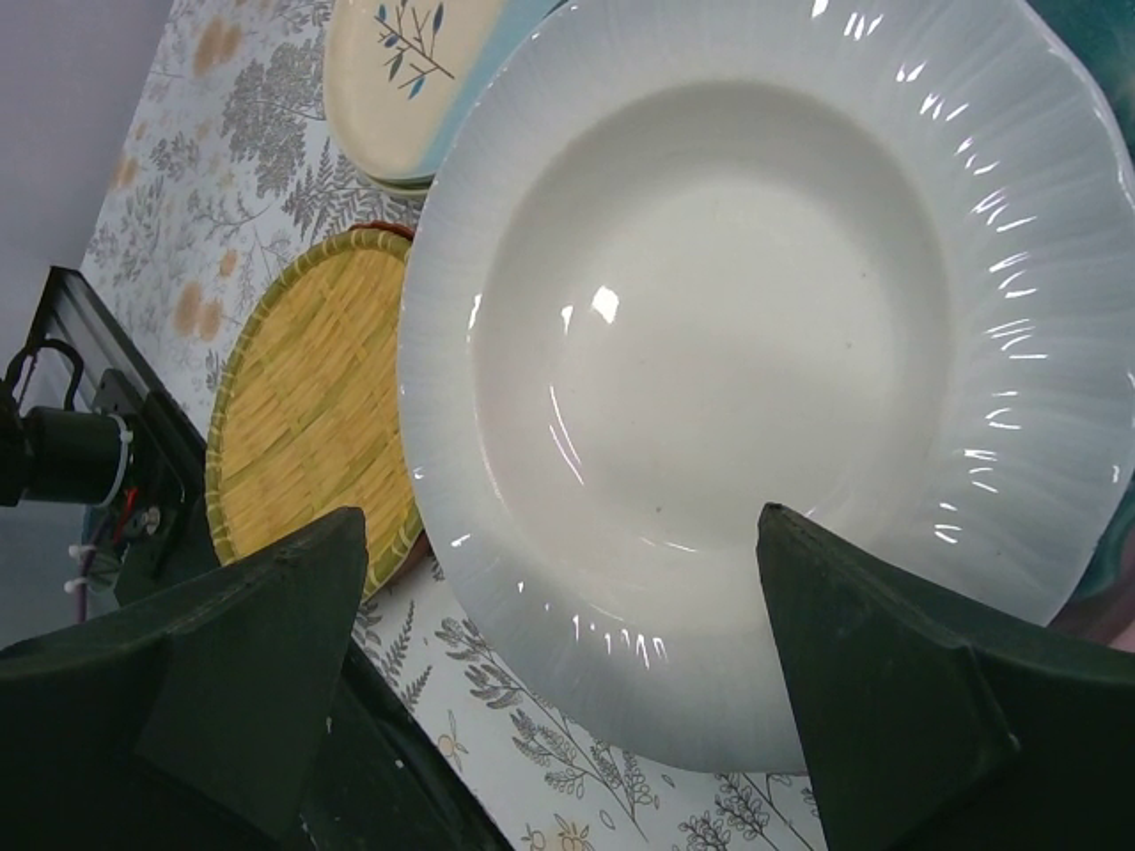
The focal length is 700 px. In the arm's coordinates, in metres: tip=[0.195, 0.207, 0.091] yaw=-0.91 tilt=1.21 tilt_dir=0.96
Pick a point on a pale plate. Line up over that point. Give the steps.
Pale plate: at (798, 252)
Where the gripper would land: (659, 536)
Gap right in the image ≈ 0.045 m
Gap up in the image ≈ 0.063 m
Image right, in the arm's axes = (cos(yaw), sin(yaw)) = (cos(-0.91), sin(-0.91)) = (0.614, -0.790)
Image up, in the arm's axes = (-sin(yaw), cos(yaw)) = (0.790, 0.614)
Move = gap right × image right + gap up × image up = 0.045 × (0.614, -0.790) + 0.063 × (0.790, 0.614) = (0.077, 0.003) m
Target = tip + move = (0.195, 0.207) + (0.077, 0.003) = (0.272, 0.210) m
Length of the move = √(0.077² + 0.003²) = 0.077 m
Lined up already (within 0.02 m)? 0.077 ≥ 0.02, so no
